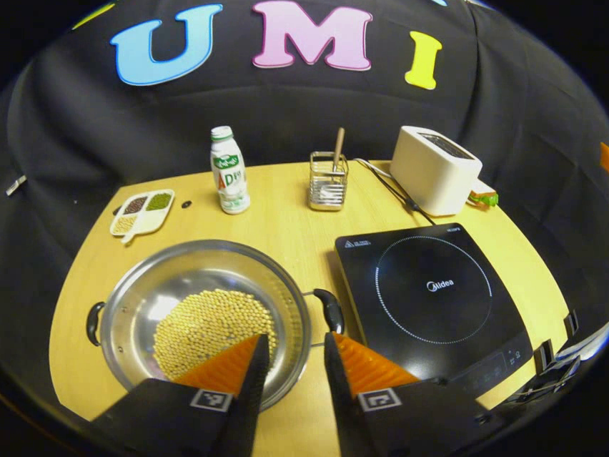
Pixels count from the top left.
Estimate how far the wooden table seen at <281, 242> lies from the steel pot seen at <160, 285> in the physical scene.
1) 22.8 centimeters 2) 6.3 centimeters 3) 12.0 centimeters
1) 22.8 centimeters
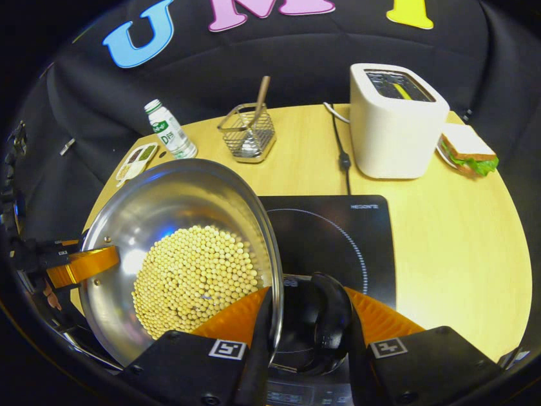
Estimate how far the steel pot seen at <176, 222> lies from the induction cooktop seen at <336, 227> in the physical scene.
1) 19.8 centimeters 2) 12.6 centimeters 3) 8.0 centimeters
1) 19.8 centimeters
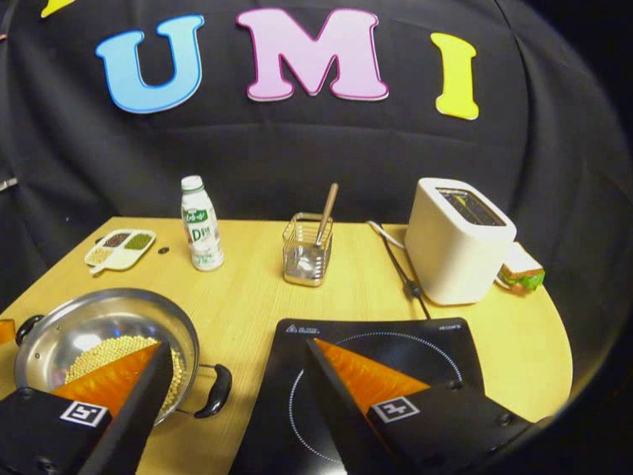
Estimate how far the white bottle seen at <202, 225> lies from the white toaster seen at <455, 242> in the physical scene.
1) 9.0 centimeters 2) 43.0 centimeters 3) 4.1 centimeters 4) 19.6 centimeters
2) 43.0 centimeters
